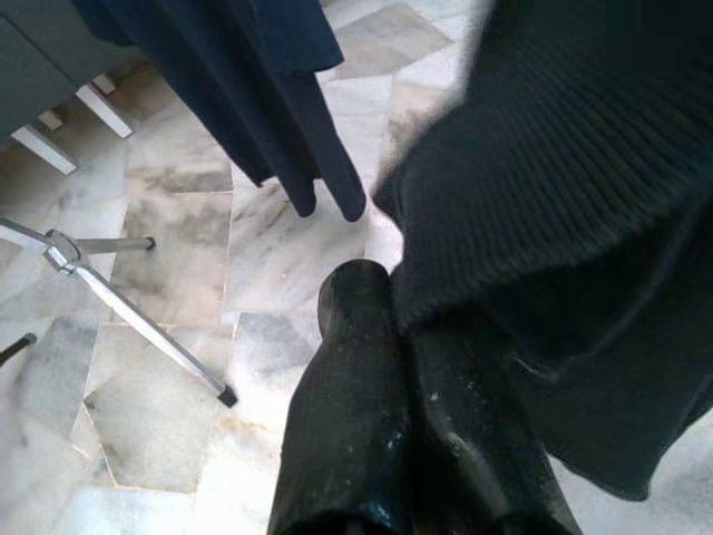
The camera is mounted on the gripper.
pixel (162,243) depth value: 98.3 cm.
viewer distance to pixel (50,217): 112.6 cm.
range to pixel (205,198): 100.5 cm.
measured depth of pixel (262,265): 88.8 cm.
pixel (245,91) distance from viewpoint: 53.6 cm.
range pixel (262,265) to pixel (162,243): 26.8 cm.
depth reading for pixel (78,485): 79.8 cm.
